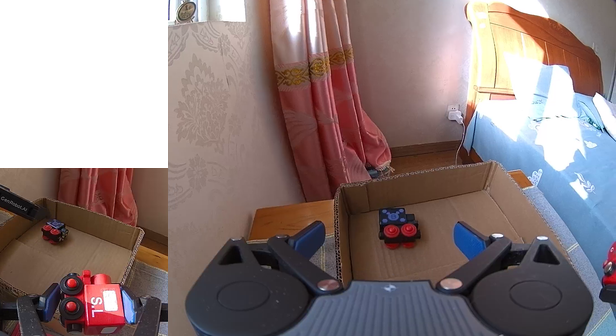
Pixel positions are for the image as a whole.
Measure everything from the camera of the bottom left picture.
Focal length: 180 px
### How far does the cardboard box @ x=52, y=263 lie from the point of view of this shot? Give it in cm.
34.6

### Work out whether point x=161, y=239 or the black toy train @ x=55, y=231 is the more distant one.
point x=161, y=239

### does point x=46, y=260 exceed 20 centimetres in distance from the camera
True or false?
true

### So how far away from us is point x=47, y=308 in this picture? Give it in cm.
10.1

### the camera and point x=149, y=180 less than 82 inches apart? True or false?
true

